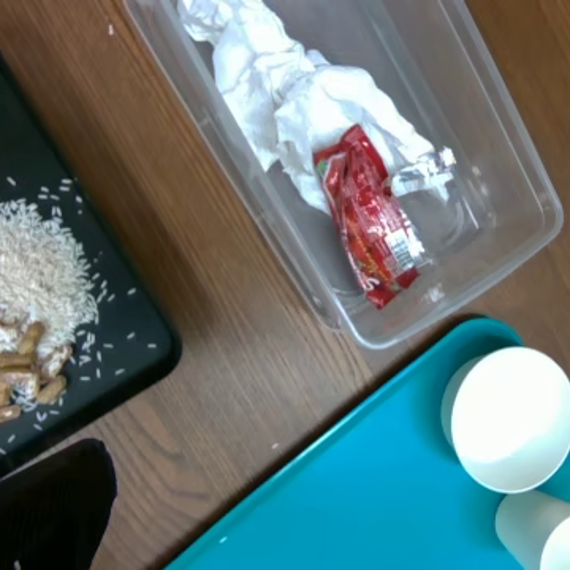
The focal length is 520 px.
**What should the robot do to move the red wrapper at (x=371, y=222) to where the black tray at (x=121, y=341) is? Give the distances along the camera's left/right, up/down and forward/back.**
left 18.7 cm, down 9.1 cm, back 2.1 cm

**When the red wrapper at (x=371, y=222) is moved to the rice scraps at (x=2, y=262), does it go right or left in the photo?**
left

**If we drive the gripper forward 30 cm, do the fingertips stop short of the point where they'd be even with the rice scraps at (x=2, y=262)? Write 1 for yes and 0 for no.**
0

